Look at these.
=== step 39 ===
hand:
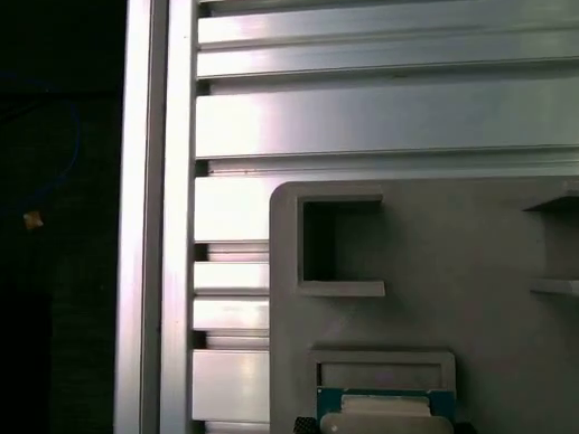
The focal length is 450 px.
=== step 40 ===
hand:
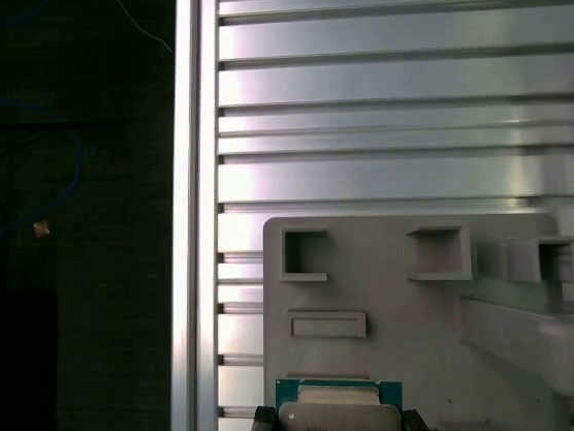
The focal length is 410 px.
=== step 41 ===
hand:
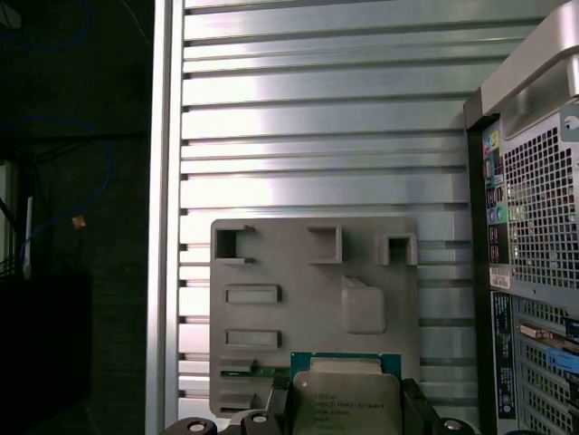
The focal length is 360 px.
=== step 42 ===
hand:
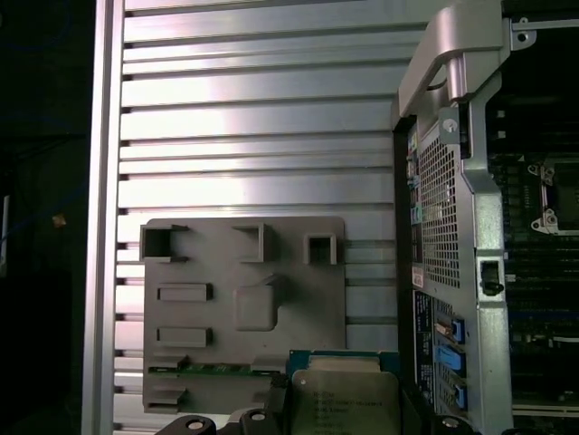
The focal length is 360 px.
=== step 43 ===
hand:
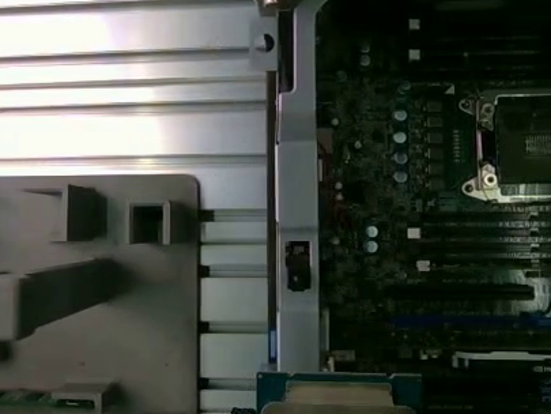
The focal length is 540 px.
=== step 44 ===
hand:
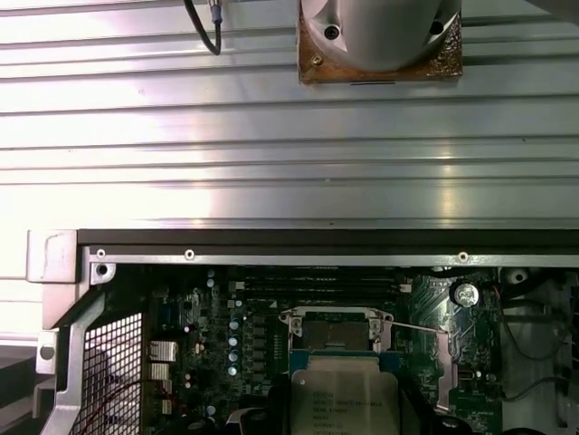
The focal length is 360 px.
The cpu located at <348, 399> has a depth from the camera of 13.6 cm.
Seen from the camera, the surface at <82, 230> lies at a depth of 19.0 cm.
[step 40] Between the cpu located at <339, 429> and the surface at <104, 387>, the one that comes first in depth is the cpu located at <339, 429>.
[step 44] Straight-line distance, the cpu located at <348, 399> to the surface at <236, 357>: 20.2 cm.
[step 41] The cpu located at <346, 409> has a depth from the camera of 14.0 cm.
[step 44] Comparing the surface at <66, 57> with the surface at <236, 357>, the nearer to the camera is the surface at <236, 357>.
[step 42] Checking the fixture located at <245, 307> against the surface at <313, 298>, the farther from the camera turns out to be the surface at <313, 298>.
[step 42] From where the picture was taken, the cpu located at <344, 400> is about 13.8 cm away.
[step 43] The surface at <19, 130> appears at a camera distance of 39.8 cm.
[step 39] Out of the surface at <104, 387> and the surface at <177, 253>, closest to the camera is the surface at <177, 253>.
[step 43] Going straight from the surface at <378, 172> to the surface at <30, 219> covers 24.8 cm.
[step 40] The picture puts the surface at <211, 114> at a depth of 33.0 cm.
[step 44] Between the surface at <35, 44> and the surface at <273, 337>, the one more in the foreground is the surface at <273, 337>.
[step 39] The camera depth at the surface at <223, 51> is 20.5 cm.
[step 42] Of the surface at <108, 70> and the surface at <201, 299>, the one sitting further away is the surface at <108, 70>.
